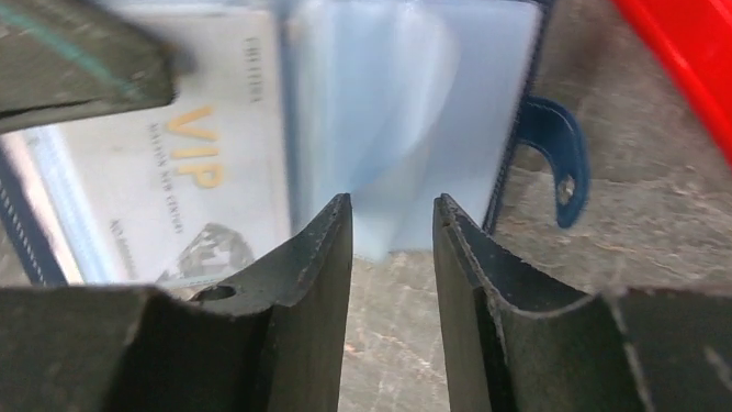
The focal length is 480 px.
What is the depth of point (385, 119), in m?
0.13
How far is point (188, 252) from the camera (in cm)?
14.4
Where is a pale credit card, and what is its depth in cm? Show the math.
Position in the image: (165, 176)
Edges: (27, 147), (284, 132)
Apparent span = √((284 - 27)² + (147 - 132)²) = 257 px
Real span ≈ 6.3 cm
Depth = focal length · real span / apparent span = 480 · 6.3 / 257 = 11.8 cm
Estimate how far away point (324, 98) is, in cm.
12.4
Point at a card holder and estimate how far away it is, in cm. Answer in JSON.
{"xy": [356, 76], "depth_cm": 12.2}
